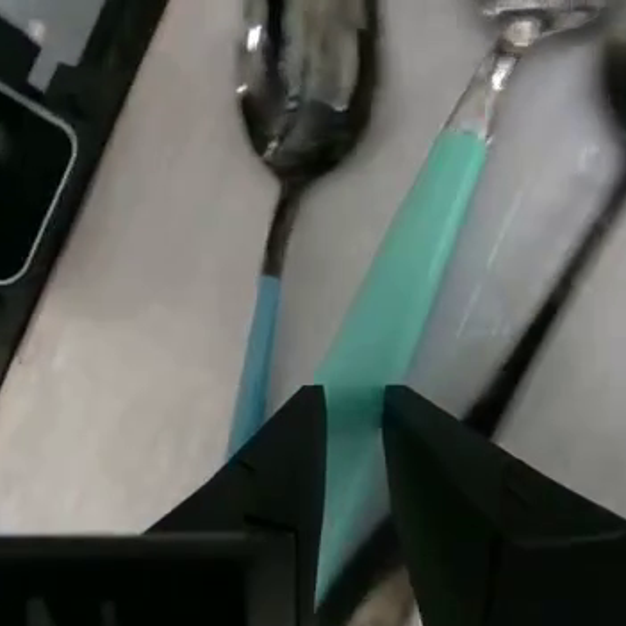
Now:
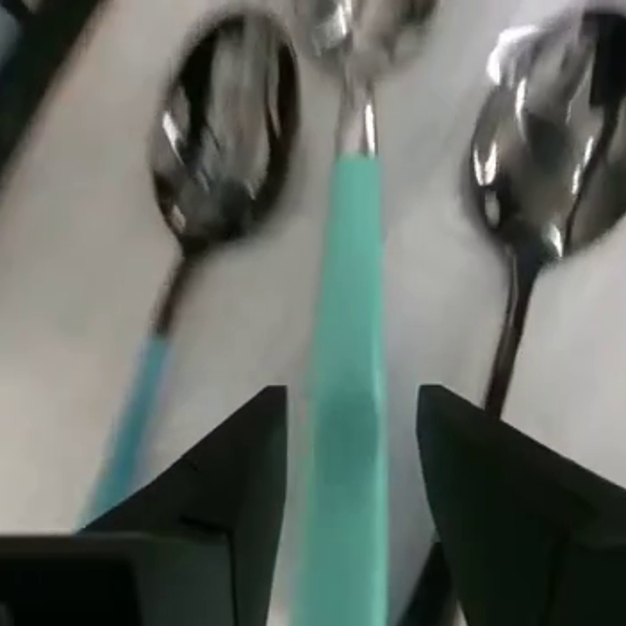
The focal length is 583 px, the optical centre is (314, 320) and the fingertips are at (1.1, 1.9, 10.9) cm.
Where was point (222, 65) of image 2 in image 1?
out of view
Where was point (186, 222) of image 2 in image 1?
[278, 149]
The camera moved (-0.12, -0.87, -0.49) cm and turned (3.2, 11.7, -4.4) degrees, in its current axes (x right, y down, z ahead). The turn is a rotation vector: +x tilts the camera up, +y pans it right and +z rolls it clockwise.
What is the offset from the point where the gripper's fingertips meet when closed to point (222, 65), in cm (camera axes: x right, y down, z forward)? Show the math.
In image 1: out of view, so can't triangulate
Depth by eye ≈ 12.0 cm
Right of the camera = (x − centre x) × depth ÷ focal length = (222 − 314) × 12.0 ÷ 583 = -1.9 cm
Down from the camera = (y − centre y) × depth ÷ focal length = (65 − 320) × 12.0 ÷ 583 = -5.2 cm
From the fingertips = (right, down, depth) − fingertips = (-1.9, -5.2, 12.0) − (1.1, 1.9, 10.9) = (-3.0, -7.1, 1.1) cm
Between the fingers? no
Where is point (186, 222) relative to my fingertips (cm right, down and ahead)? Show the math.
In image 1: (278, 149)
Lens distortion: small
With the camera's turn undone = (278, 149) rotated by (-3.2, -11.7, 4.4) degrees = (169, 172)
Disparity in y = 172 − 222 = -50 px
Pixels from centre = 172 − 320 = -148 px
Depth = (focal length × move down − pixels from centre × move ahead) ÷ disparity = (583 × (-0.87) − (-148) × (-0.49)) ÷ (-50) = (-507.21 − 72.52) ÷ (-50) = -579.73 ÷ (-50) = 11.6 cm
Right of the camera = (x − centre x) × depth ÷ focal length = (186 − 314) × 11.6 ÷ 583 = -2.5 cm
Down from the camera = (y − centre y) × depth ÷ focal length = (222 − 320) × 11.6 ÷ 583 = -1.9 cm
From the fingertips = (right, down, depth) − fingertips = (-2.5, -1.9, 11.6) − (1.1, 1.9, 10.9) = (-3.6, -3.8, 0.7) cm
Between the fingers? no
